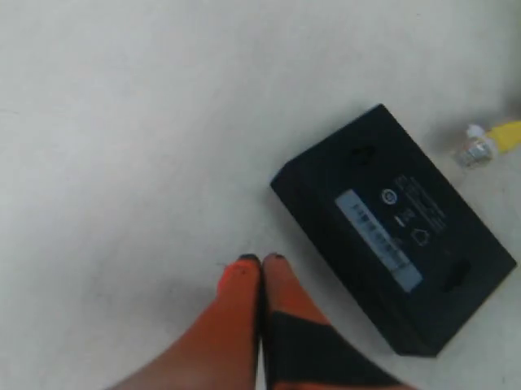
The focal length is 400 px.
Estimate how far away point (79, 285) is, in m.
0.136
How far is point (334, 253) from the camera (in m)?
0.148
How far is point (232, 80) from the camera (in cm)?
18.3
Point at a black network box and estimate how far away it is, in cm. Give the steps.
Pixel: (404, 243)
Opposite edges: (318, 143), (466, 319)
Size in the image = sqrt((466 - 318)**2 + (319 - 143)**2) = 230 px
Real size ~ 7.7 cm
Distance from the camera = focal length * real size / size in the image = 400 * 7.7 / 230 = 13.4 cm
